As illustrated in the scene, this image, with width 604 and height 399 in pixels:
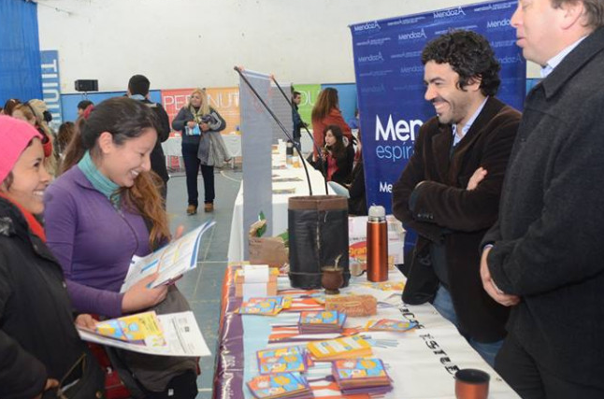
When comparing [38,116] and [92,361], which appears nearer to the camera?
[92,361]

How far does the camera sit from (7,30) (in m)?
10.6

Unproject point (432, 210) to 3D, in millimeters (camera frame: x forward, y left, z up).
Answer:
(1950, -417, -36)

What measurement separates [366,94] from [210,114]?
4.69 metres

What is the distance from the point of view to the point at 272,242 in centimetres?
243

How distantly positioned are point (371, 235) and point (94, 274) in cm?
96

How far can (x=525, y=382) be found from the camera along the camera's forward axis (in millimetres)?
1517

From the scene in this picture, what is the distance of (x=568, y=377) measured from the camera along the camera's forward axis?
138 cm

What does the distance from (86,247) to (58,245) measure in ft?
0.28

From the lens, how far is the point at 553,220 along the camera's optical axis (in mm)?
1272

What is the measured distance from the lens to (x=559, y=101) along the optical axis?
52.6 inches

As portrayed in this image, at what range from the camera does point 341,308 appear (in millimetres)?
1861

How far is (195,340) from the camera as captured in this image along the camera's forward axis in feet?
4.42

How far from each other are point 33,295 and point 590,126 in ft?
3.81

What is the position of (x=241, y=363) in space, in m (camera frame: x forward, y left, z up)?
(1.54, 0.16, -0.42)

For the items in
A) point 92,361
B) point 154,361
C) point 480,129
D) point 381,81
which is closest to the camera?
point 92,361

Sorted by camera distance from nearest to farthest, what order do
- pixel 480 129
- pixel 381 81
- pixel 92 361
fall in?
pixel 92 361 → pixel 480 129 → pixel 381 81

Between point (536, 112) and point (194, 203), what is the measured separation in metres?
6.76

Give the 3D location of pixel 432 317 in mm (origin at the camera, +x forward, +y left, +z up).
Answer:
(1860, -399, -361)

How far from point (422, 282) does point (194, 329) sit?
87cm

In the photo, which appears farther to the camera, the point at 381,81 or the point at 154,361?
the point at 381,81

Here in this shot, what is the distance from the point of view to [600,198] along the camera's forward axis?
122cm

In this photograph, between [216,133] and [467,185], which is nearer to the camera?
[467,185]
